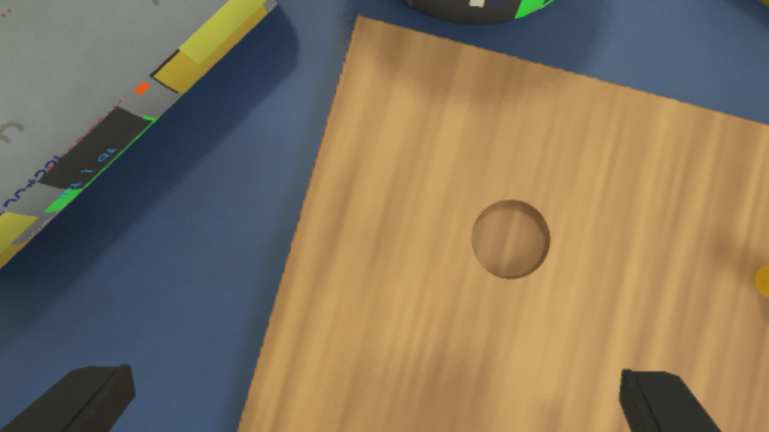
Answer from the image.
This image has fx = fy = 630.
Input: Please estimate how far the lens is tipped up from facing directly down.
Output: 4°
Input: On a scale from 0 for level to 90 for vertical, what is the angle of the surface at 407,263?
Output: 0°
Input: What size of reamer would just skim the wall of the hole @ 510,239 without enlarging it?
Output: 21 mm
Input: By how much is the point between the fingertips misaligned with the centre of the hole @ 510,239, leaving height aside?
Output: 34 mm
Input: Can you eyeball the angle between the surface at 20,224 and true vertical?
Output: 3°
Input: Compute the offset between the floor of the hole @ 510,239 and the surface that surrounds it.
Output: 8 mm
